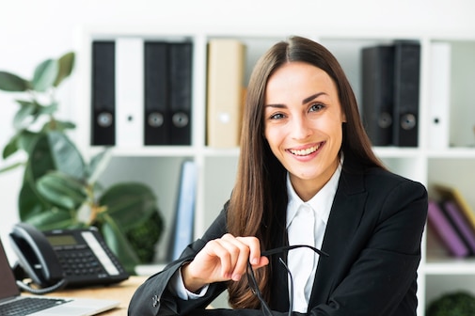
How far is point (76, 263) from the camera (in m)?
2.84
